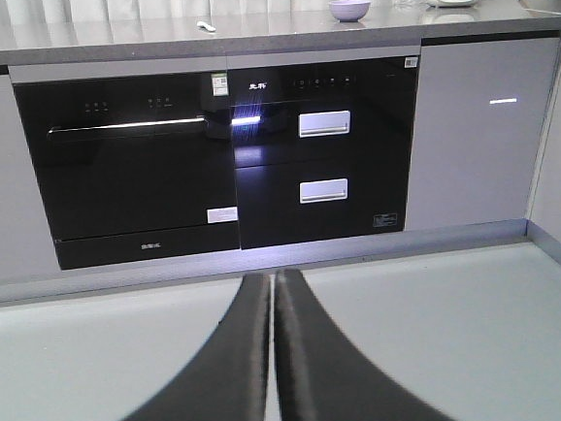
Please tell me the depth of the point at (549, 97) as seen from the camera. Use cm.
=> 157.4 cm
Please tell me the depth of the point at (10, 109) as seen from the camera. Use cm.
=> 129.7 cm
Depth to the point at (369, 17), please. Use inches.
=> 61.8 in
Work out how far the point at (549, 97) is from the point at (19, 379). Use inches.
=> 70.2 in
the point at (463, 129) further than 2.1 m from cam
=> No
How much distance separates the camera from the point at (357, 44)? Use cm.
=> 138.2 cm
